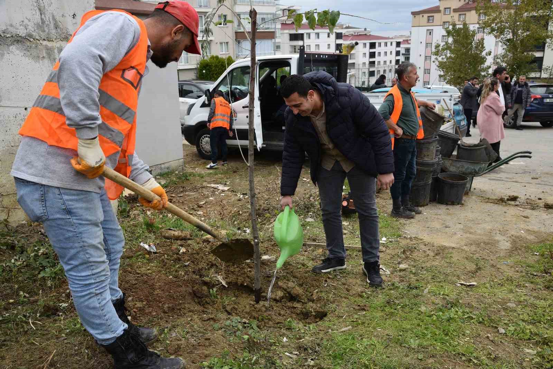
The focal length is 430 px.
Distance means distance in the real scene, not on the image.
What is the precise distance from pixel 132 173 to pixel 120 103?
727 millimetres

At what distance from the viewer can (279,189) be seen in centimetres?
725

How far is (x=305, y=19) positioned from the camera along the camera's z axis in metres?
2.53

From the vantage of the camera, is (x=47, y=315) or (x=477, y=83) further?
(x=477, y=83)

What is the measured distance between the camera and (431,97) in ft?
33.7

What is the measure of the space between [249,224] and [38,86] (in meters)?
2.84

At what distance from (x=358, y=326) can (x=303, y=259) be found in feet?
4.12

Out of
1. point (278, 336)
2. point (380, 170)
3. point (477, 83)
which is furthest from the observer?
point (477, 83)

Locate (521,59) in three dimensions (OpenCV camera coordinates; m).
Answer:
(13.30, -6.81, 23.61)

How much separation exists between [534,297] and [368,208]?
1530 mm

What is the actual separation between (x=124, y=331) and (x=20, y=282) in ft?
5.67

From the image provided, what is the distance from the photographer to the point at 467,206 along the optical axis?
21.0ft

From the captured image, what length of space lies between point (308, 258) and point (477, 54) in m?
29.5

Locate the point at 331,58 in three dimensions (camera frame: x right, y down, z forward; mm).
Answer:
(1163, -2657, 9156)

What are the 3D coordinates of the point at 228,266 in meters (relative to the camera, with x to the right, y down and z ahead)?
(-0.44, 0.75, 3.97)

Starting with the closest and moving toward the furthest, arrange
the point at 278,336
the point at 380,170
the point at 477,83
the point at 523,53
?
the point at 278,336 → the point at 380,170 → the point at 477,83 → the point at 523,53

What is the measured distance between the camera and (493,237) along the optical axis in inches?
199

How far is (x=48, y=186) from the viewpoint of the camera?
2.03 meters

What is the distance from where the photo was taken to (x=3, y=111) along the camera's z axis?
445 centimetres

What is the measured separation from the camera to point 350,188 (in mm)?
3787

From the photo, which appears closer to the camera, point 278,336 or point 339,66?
point 278,336

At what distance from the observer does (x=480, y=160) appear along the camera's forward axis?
7449 mm

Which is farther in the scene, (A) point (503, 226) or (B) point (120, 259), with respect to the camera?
(A) point (503, 226)
